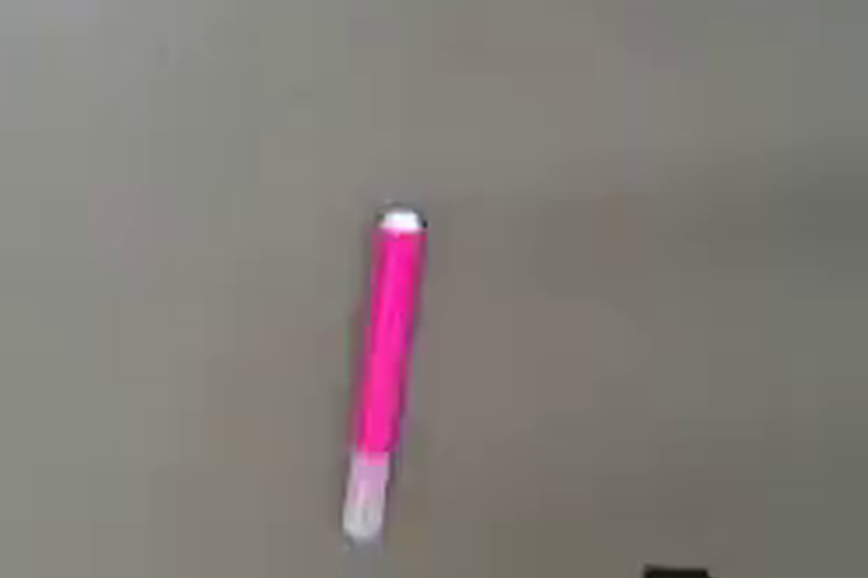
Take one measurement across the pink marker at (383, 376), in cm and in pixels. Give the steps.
Physical span ~ 13.7 cm
Edge pixels: (366, 542), (402, 208)
Apparent span = sqrt((402 - 366)**2 + (542 - 208)**2) = 336 px
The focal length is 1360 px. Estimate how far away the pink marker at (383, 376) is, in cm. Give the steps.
Depth = focal length * physical span / apparent span = 1360 * 13.7 / 336 = 55.5 cm
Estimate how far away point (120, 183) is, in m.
0.536
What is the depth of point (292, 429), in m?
0.548
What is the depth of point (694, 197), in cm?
52.9
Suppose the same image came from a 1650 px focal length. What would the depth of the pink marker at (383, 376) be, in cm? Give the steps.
Depth = focal length * physical span / apparent span = 1650 * 13.7 / 336 = 67.3 cm
